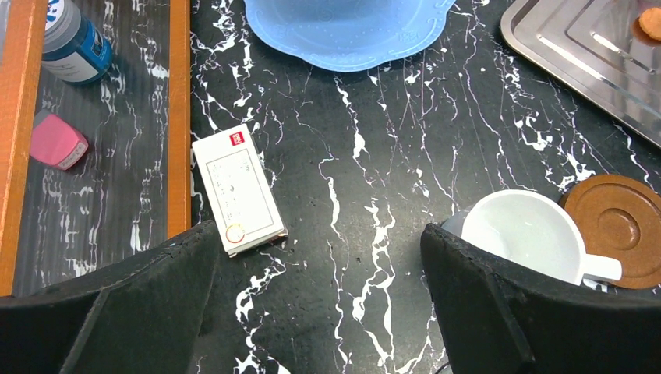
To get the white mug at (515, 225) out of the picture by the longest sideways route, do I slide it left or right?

Left

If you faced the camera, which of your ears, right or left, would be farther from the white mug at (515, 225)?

Right

